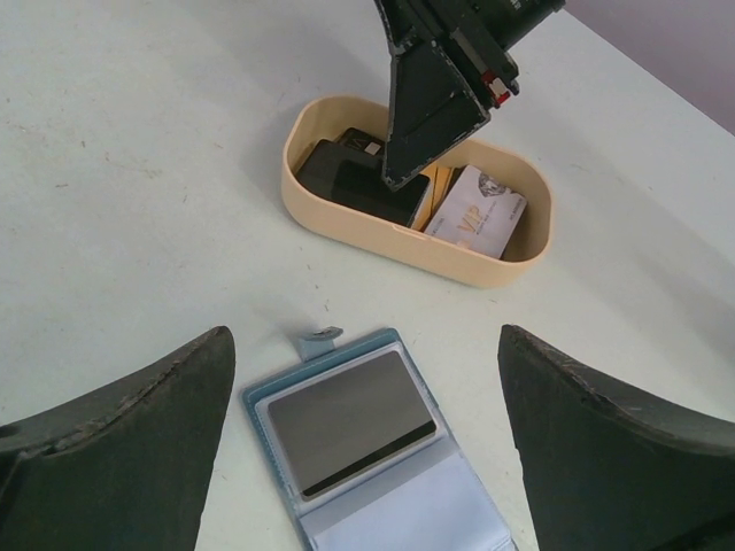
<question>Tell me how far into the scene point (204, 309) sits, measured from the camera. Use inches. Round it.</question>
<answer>It's about 12 inches away.</answer>
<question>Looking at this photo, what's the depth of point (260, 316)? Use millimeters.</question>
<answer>The camera is 305 millimeters from point (260, 316).</answer>
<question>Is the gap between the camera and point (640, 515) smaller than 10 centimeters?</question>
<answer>Yes</answer>
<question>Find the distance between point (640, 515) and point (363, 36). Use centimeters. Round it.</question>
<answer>Somewhere around 47 centimeters.</answer>
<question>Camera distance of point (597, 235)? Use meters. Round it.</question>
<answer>Depth: 0.40 meters.</answer>
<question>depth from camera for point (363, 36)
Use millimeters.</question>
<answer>Somewhere near 457 millimeters.</answer>
